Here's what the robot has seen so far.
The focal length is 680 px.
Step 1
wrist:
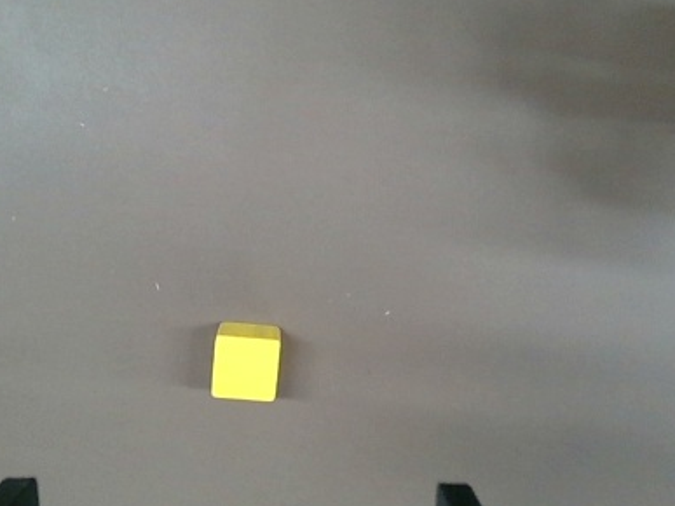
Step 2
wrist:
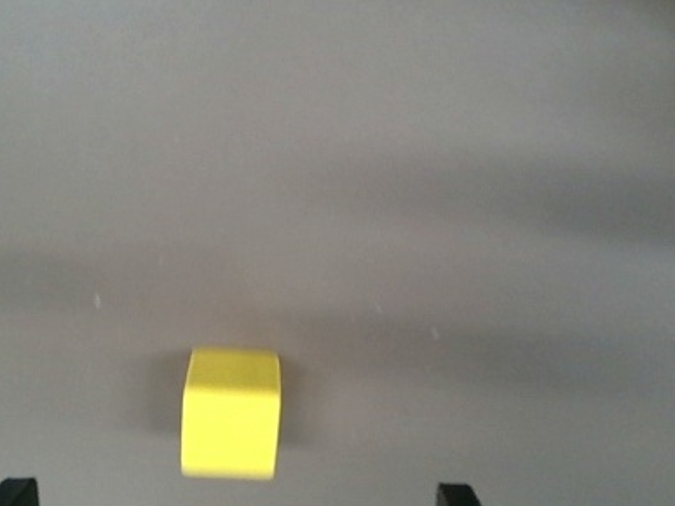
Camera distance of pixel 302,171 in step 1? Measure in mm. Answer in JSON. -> {"result_mm": 547}
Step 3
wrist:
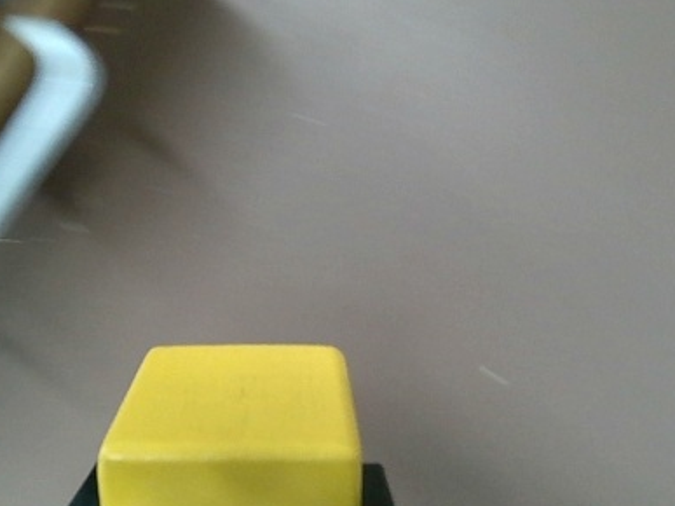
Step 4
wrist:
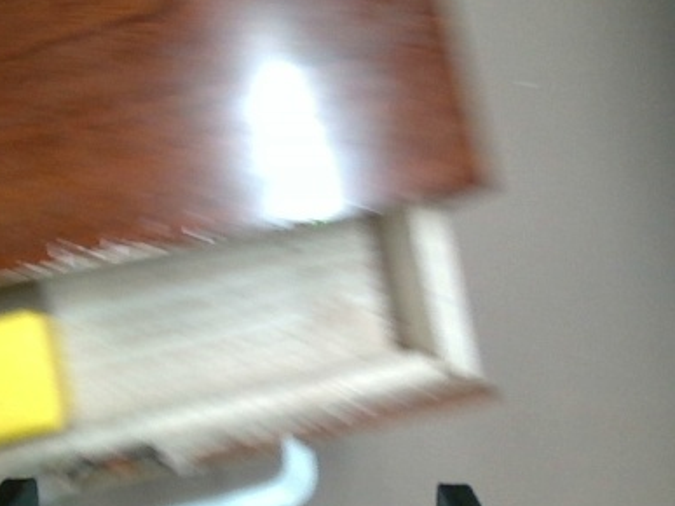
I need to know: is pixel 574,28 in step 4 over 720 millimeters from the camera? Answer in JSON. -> {"result": false}
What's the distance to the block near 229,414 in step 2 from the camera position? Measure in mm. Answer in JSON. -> {"result_mm": 342}
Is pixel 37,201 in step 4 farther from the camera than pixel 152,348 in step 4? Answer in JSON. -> {"result": false}
